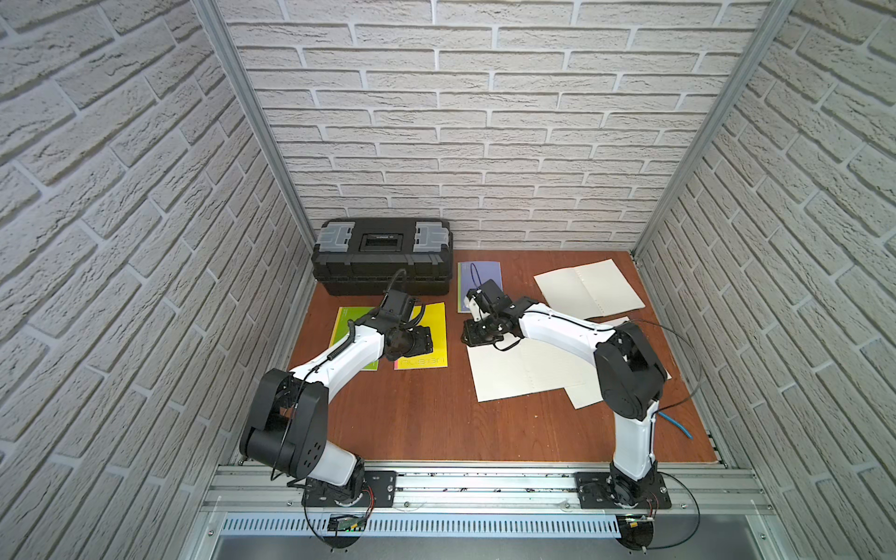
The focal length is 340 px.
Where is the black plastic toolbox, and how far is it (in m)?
(356, 256), 0.971 m
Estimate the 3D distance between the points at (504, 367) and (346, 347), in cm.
51.8
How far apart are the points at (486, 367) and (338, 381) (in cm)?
51.5
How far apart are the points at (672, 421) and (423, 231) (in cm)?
84.6
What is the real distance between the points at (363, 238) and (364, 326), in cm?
45.5
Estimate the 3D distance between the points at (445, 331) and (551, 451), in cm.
42.1
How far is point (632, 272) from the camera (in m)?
1.179
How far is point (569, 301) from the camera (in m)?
1.094
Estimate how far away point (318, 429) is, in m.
0.449
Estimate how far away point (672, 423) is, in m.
0.854
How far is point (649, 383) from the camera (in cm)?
52.8
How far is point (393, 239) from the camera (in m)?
1.016
